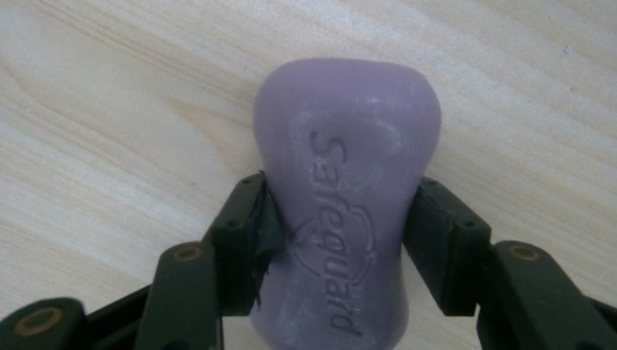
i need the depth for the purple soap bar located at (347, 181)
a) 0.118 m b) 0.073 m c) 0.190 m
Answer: b
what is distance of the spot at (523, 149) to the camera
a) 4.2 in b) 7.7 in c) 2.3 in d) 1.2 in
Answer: a
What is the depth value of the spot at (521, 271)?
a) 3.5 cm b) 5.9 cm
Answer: b
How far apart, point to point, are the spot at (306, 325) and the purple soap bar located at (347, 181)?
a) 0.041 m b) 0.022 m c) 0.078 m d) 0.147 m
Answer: a
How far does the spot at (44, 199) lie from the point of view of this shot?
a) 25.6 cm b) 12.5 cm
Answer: b
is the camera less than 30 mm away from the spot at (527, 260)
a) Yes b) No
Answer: b
